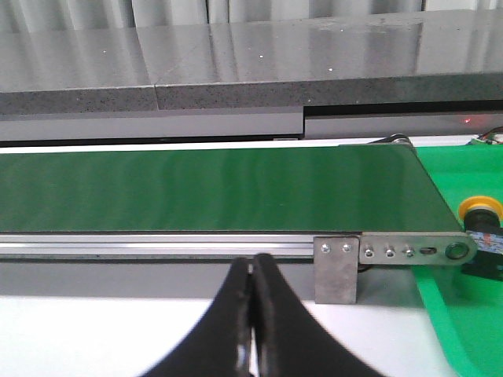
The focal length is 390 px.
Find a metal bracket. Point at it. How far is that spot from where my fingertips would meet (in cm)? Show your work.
Where the fingertips would meet: pixel (258, 285), depth: about 11.7 cm
Metal bracket: pixel (335, 253), depth: about 30.0 cm
Forward = object depth - fingertip depth = 30.0 - 11.7 = 18.3 cm
Right of the fingertips: about 6.4 cm
Down from the fingertips: about 2.5 cm
Total distance = sqrt(forward^2 + right^2 + down^2) = sqrt(18.3^2 + 6.4^2 + 2.5^2) = 19.5 cm
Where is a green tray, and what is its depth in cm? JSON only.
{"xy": [464, 304], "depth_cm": 31.4}
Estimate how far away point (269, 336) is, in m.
0.074
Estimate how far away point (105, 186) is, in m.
0.382
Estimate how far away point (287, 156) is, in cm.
41.2
